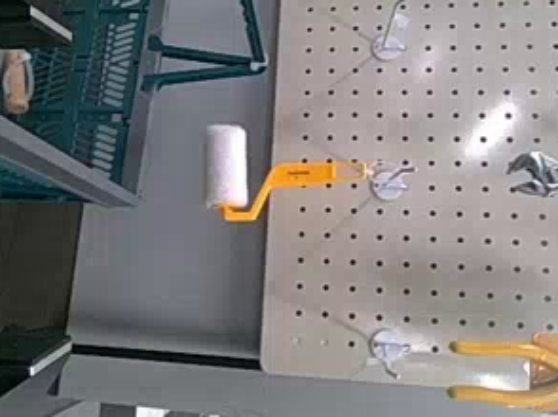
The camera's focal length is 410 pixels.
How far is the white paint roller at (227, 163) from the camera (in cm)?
38.9
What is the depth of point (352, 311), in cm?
44.4
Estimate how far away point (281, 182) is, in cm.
40.1
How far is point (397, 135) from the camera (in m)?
0.477
